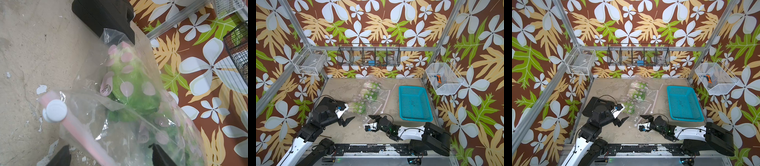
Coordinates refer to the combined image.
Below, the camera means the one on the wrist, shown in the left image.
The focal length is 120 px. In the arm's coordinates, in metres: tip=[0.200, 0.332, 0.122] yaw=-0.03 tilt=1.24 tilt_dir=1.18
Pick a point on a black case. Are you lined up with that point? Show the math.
Black case: at (103, 7)
Where the gripper would land if it went straight down: (48, 160)
Offset right in the image ≈ 0.008 m
Offset up in the image ≈ 0.287 m
Image right, in the arm's axes = (cos(yaw), sin(yaw)) = (cos(-0.03), sin(-0.03)) = (1.000, -0.030)
Image up, in the arm's axes = (-sin(yaw), cos(yaw)) = (0.030, 1.000)
Move = offset right × image right + offset up × image up = 0.008 × (1.000, -0.030) + 0.287 × (0.030, 1.000) = (0.017, 0.287) m
New position = tip + move = (0.200, 0.332) + (0.017, 0.287) = (0.217, 0.619) m
Length of the move = √(0.017² + 0.287²) = 0.288 m
Lined up (within 0.02 m)? 0.288 ≥ 0.02, so no
